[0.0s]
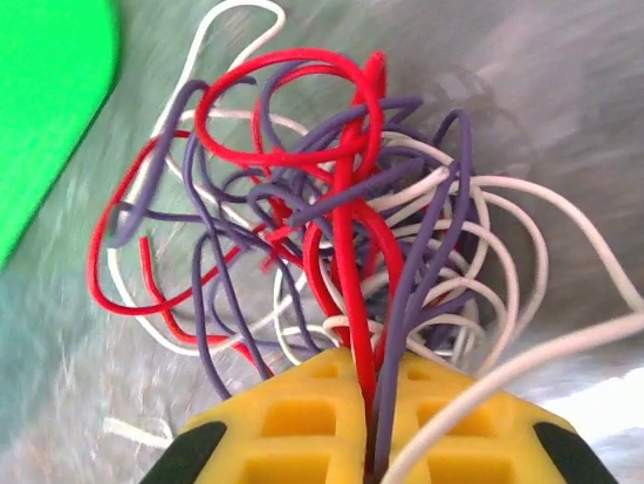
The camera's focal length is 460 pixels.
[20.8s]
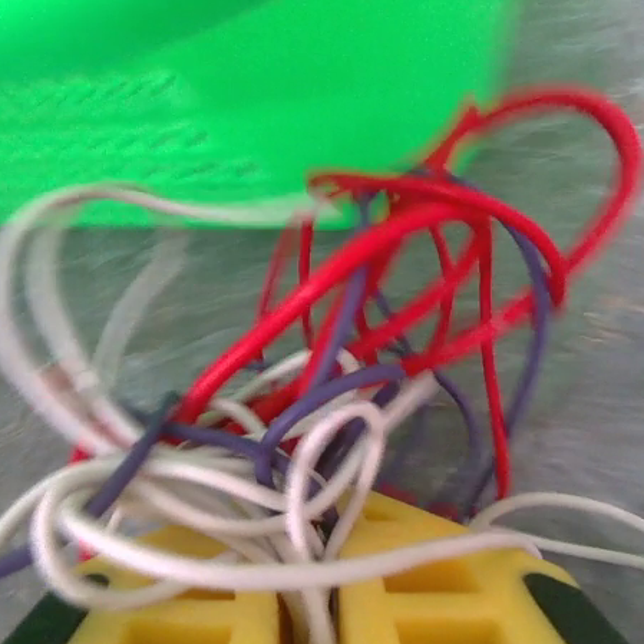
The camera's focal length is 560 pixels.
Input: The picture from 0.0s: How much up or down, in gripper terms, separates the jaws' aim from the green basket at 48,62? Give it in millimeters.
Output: Up 52 mm.
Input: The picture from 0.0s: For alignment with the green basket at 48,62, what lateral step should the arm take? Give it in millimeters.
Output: Left 90 mm.
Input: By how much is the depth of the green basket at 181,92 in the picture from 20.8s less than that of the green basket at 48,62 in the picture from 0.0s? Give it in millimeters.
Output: 42 mm.
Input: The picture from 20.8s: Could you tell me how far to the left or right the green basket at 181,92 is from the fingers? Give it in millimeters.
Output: Left 19 mm.
